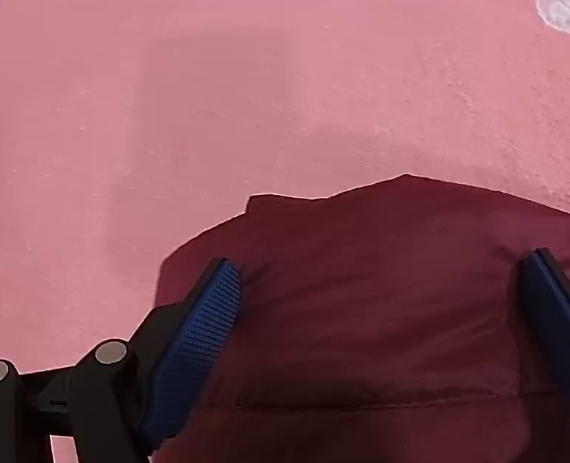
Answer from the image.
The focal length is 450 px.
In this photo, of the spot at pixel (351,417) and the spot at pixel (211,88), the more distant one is the spot at pixel (211,88).
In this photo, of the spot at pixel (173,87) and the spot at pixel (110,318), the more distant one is the spot at pixel (173,87).
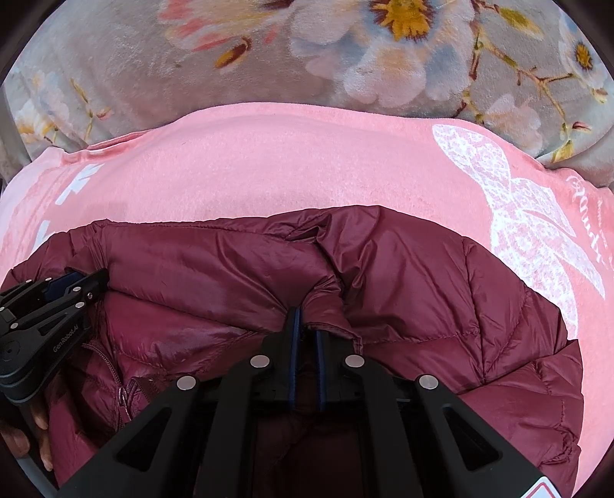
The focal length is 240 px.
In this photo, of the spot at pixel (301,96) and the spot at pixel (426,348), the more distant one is the spot at pixel (301,96).
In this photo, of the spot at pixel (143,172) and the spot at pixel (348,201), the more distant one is the spot at pixel (143,172).
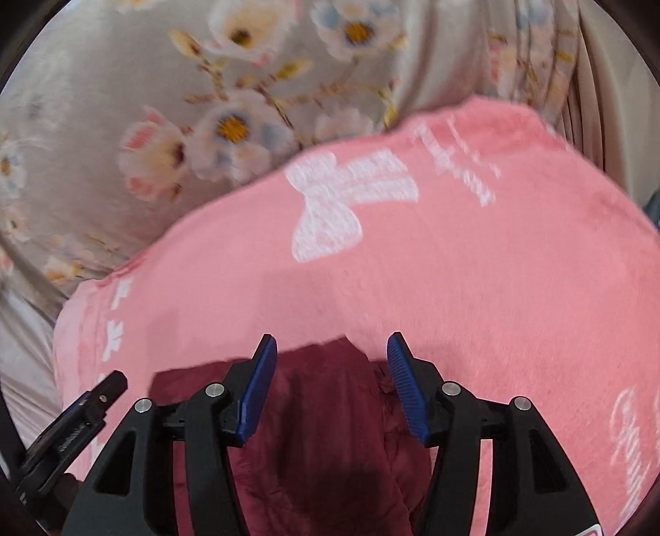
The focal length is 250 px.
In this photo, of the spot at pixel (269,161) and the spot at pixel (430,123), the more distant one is the spot at pixel (269,161).
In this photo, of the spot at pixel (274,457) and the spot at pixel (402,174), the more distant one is the spot at pixel (402,174).
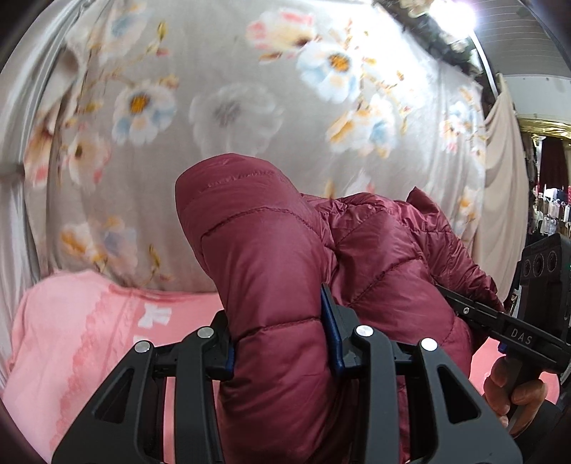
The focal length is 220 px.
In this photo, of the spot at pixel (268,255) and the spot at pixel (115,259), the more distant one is the spot at pixel (115,259).
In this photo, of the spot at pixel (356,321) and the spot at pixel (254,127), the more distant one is the spot at pixel (254,127).
